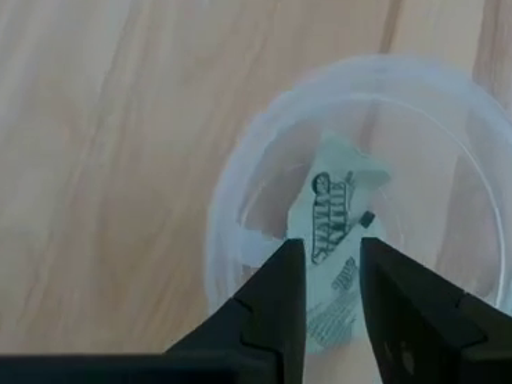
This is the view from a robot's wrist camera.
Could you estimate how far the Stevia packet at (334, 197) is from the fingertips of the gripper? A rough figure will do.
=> Estimated at 2 inches.
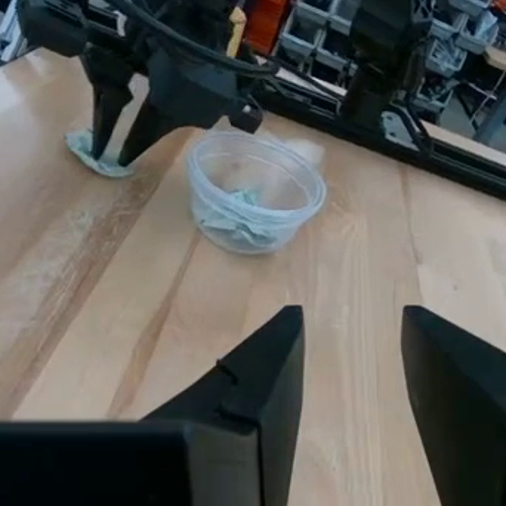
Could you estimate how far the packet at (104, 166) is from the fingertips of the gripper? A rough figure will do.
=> Estimated at 13 inches.
